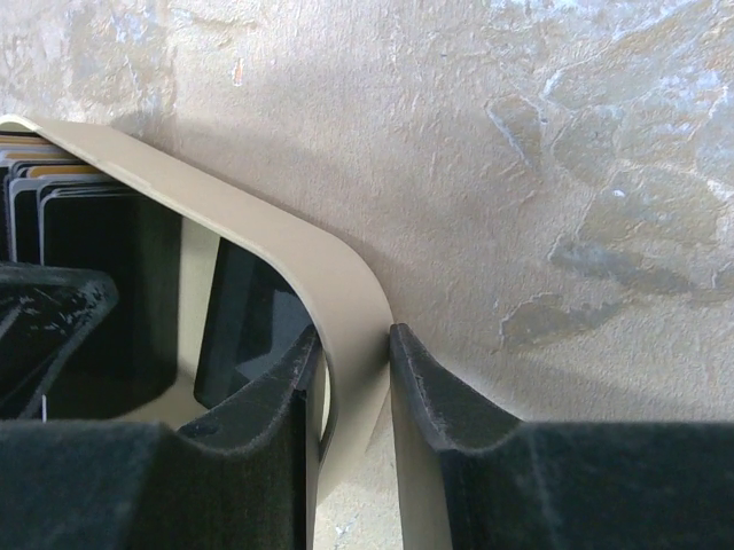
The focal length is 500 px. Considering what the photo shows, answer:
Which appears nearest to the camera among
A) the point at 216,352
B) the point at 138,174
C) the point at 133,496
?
the point at 133,496

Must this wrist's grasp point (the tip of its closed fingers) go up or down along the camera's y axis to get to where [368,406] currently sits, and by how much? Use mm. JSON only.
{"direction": "down", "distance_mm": 21}

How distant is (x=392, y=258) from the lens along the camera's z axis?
160mm

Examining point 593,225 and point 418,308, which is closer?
point 593,225

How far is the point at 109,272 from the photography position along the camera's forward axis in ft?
0.555

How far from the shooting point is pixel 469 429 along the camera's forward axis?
0.241 ft

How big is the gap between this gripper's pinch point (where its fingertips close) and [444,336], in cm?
2.8

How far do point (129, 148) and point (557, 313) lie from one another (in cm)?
15.3

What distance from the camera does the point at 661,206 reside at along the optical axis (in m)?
0.120

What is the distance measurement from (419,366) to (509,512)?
6.7 cm

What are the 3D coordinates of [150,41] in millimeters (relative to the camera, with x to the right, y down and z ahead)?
(-87, -94, 199)

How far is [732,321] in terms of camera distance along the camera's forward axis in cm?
11.6

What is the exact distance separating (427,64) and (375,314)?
0.241ft

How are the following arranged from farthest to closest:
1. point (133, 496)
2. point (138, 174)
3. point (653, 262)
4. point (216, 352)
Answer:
1. point (216, 352)
2. point (138, 174)
3. point (653, 262)
4. point (133, 496)

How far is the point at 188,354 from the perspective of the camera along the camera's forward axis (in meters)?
0.207

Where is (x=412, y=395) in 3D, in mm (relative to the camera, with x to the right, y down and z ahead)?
(8, 22, 91)

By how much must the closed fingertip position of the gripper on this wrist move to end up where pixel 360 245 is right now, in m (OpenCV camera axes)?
(0.001, -0.027, 0.015)

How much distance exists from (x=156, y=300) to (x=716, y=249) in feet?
0.588

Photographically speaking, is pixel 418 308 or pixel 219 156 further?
pixel 219 156

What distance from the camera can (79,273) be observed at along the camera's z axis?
15.9 centimetres

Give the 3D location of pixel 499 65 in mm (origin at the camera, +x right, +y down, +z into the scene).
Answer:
(35, -56, 134)

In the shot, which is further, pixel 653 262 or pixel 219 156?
pixel 219 156

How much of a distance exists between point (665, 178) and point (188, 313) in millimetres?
171

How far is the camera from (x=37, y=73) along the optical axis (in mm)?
243

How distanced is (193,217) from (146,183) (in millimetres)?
22

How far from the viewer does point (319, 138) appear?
0.166 meters

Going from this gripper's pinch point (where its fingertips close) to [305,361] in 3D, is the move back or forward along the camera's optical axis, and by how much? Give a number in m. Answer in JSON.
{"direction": "back", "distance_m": 0.040}
